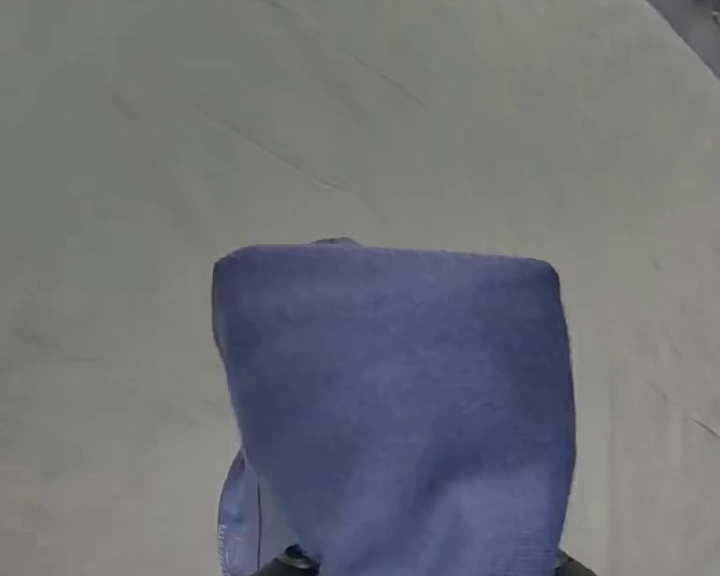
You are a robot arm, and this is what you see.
Seen from the camera, the surface at (409, 546) lies at a depth of 0.078 m.
Of the two, the surface at (404, 231) and the surface at (83, 327), the one nearest the camera is the surface at (83, 327).
Taking depth into account, the surface at (166, 548) and the surface at (417, 535) are 0.192 m apart.
